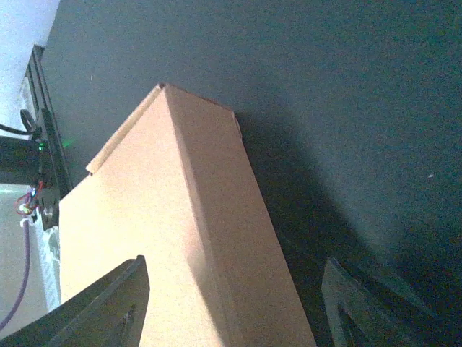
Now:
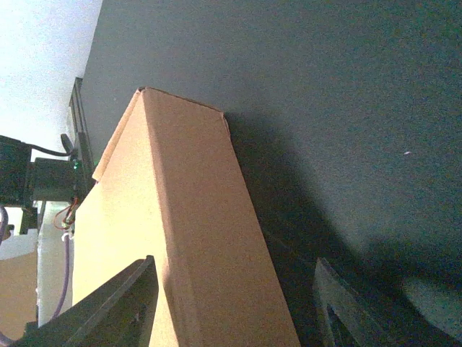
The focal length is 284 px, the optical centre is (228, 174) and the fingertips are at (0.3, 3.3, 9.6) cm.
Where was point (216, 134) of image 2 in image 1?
[229, 135]
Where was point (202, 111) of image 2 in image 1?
[216, 111]
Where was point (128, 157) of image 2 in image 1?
[141, 155]
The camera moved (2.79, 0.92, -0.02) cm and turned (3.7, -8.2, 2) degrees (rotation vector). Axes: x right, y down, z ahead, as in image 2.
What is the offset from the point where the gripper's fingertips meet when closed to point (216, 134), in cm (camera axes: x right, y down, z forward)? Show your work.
In image 1: (229, 135)
Lens distortion: small
Corrected for the turn = (229, 135) rotated by (-3.7, 8.2, -2) degrees = (269, 153)
Disparity in x = 269 − 216 = 53 px
Pixels from centre = 269 − 228 = 41 px
Depth = (focal length × move right − pixels from centre × move ahead) ÷ disparity = (284 × 2.79 − 41 × (-0.02)) ÷ 53 = (792.36 − (-0.82)) ÷ 53 = 793.18 ÷ 53 = 15.0 cm
Right of the camera = (x − centre x) × depth ÷ focal length = (216 − 228) × 15.0 ÷ 284 = -0.6 cm
Down from the camera = (y − centre y) × depth ÷ focal length = (134 − 174) × 15.0 ÷ 284 = -2.1 cm
From the fingertips = (right, down, depth) − fingertips = (-0.6, -2.1, 15.0) − (0.3, 3.3, 9.6) = (-0.9, -5.4, 5.4) cm
Between the fingers? no
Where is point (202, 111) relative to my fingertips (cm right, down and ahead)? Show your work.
In image 1: (216, 111)
Lens distortion: small
Corrected for the turn = (216, 111) rotated by (-3.7, 8.2, -2) degrees = (255, 130)
Disparity in x = 255 − 202 = 53 px
Pixels from centre = 255 − 228 = 27 px
Depth = (focal length × move right − pixels from centre × move ahead) ÷ disparity = (284 × 2.79 − 27 × (-0.02)) ÷ 53 = (792.36 − (-0.54)) ÷ 53 = 792.9 ÷ 53 = 15.0 cm
Right of the camera = (x − centre x) × depth ÷ focal length = (202 − 228) × 15.0 ÷ 284 = -1.4 cm
Down from the camera = (y − centre y) × depth ÷ focal length = (111 − 174) × 15.0 ÷ 284 = -3.3 cm
From the fingertips = (right, down, depth) − fingertips = (-1.4, -3.3, 15.0) − (0.3, 3.3, 9.6) = (-1.7, -6.6, 5.4) cm
Between the fingers? no
